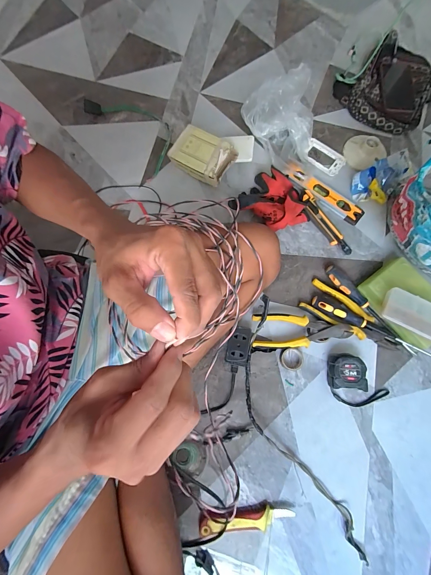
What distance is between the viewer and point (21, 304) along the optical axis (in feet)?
0.96

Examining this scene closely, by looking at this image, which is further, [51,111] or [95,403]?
[51,111]

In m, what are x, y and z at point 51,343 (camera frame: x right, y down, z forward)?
(-0.230, 0.078, 0.359)

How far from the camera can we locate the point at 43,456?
0.662ft

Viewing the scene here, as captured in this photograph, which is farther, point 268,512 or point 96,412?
point 268,512

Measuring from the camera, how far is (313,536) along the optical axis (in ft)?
1.50

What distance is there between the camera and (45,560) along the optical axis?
0.985 feet

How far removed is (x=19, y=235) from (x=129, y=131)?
510 millimetres

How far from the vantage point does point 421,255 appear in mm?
428

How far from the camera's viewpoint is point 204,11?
0.79m

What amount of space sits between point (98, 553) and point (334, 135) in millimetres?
941

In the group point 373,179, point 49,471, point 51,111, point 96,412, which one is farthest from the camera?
point 51,111

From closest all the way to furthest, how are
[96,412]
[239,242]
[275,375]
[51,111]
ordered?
[96,412]
[239,242]
[275,375]
[51,111]

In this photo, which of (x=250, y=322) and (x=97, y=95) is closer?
(x=250, y=322)

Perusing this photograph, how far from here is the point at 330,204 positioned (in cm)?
61.4

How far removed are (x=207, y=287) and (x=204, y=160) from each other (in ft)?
1.63

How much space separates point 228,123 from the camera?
2.245ft

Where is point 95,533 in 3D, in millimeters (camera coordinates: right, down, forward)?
(-159, 324, 339)

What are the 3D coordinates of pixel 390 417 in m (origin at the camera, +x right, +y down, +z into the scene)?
(0.341, 0.253, 0.500)

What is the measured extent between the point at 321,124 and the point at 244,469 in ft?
2.80

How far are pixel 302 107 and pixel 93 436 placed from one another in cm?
78.4

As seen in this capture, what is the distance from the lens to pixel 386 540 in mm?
449

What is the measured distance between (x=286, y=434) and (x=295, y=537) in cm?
16.4
